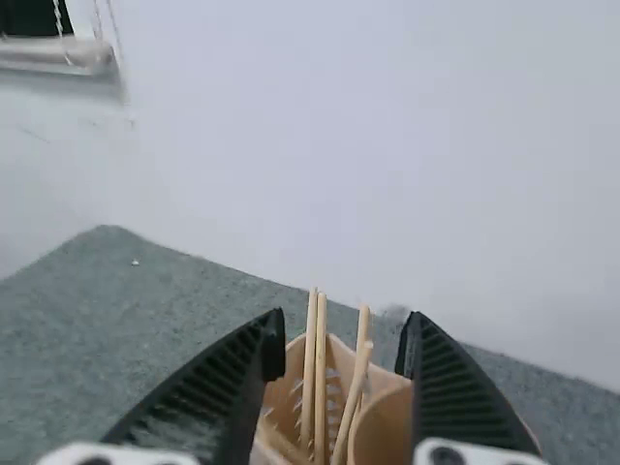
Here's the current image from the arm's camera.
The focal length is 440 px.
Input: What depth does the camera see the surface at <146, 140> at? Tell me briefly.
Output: From the lens, the surface at <146, 140> is about 0.537 m away.
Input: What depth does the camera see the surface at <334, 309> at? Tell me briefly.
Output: From the lens, the surface at <334, 309> is about 0.487 m away.
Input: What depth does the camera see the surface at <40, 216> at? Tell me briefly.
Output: From the lens, the surface at <40, 216> is about 0.748 m away.
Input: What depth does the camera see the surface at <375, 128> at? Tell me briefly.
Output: From the lens, the surface at <375, 128> is about 0.388 m away.
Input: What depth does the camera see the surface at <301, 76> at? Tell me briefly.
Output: From the lens, the surface at <301, 76> is about 0.396 m away.
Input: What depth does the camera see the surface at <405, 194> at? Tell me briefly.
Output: From the lens, the surface at <405, 194> is about 0.410 m away.
